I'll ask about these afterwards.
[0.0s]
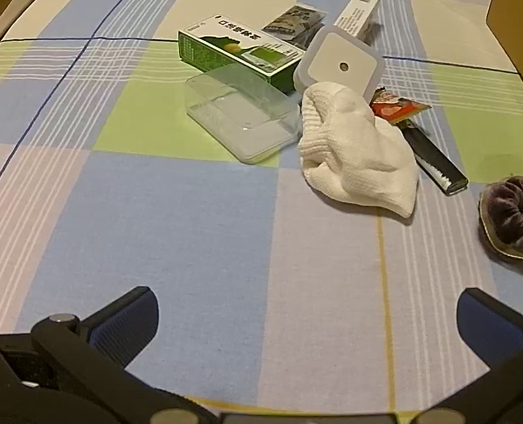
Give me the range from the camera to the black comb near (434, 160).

Around 13.0 inches.

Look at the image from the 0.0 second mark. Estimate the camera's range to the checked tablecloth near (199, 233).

Maybe 11.7 inches.

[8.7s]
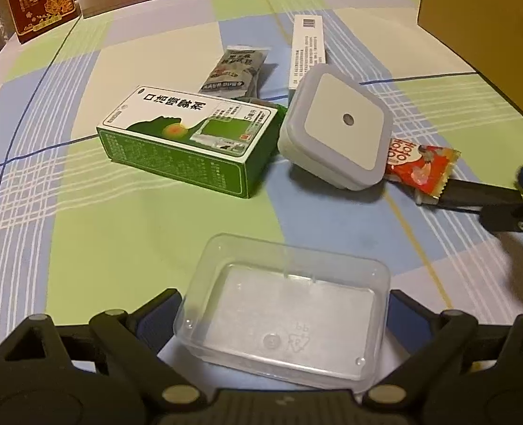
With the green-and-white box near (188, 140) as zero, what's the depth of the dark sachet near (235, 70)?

Close to 2.3 inches.

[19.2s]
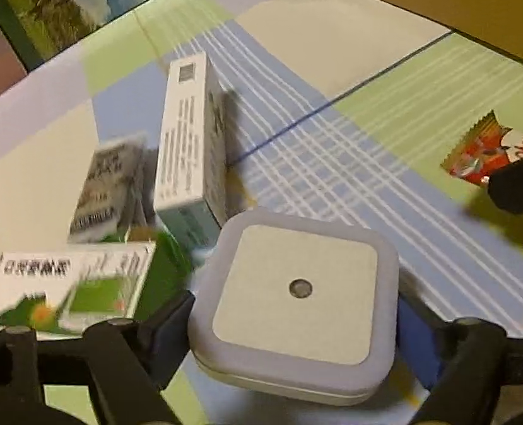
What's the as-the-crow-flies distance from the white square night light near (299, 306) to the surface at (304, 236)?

About 1.0 inches apart.

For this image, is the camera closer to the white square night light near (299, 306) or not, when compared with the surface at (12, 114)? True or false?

True.

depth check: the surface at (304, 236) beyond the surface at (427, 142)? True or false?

False.

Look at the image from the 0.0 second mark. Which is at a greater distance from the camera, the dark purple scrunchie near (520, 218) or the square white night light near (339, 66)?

The more distant is the square white night light.

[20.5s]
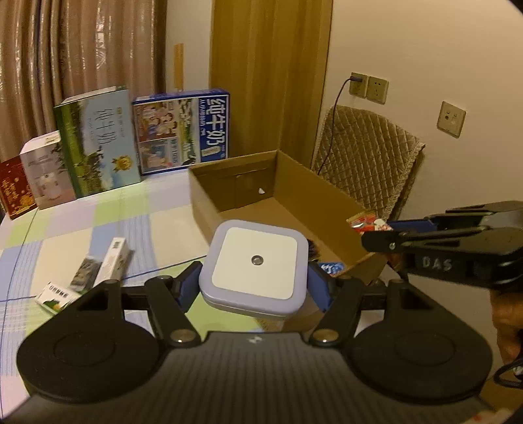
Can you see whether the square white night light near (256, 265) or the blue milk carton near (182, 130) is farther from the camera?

The blue milk carton lies farther out.

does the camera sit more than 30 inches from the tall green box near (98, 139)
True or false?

False.

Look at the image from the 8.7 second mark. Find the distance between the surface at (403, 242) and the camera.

Close to 7.5 inches.

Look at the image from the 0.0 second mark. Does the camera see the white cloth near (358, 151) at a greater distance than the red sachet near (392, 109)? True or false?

False.

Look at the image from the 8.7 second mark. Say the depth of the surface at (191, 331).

Its depth is about 6.0 inches.

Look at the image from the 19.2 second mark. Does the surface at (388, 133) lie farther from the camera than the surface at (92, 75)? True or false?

False.

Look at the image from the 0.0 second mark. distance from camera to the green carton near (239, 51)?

15.1 inches.

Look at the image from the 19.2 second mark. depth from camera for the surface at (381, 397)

It's 6.5 inches away.

